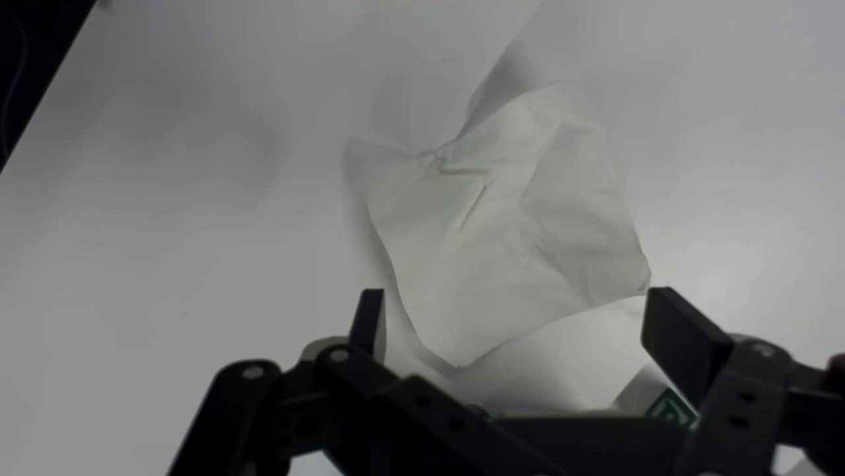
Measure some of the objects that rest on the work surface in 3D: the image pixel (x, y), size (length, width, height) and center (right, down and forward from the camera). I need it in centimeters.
1. crumpled white paper: [517, 225], [11.7, 11.4, 1.7], [4.0, 0.0, 23.8] cm

